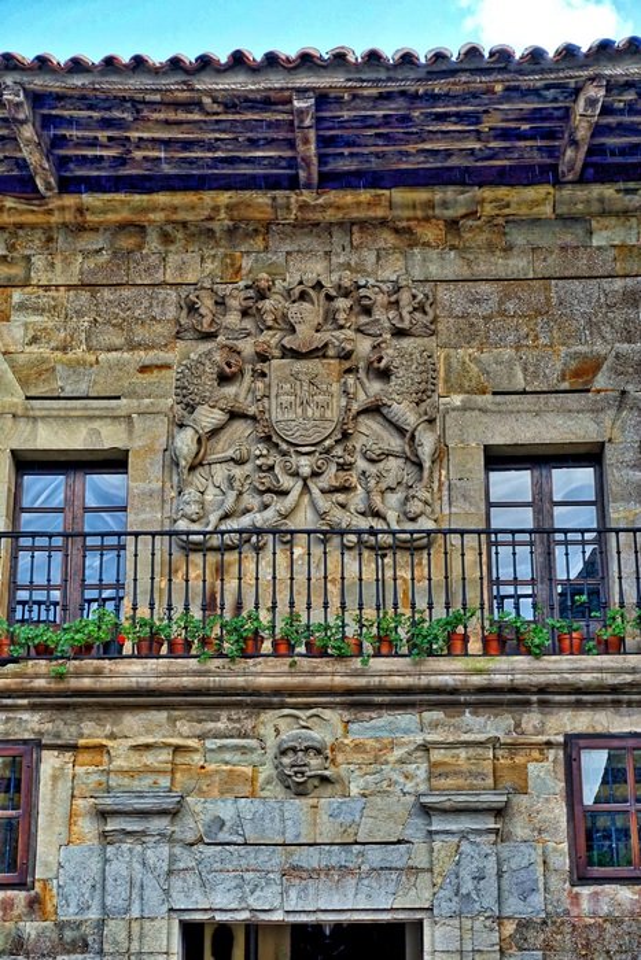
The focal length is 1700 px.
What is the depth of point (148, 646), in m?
10.266
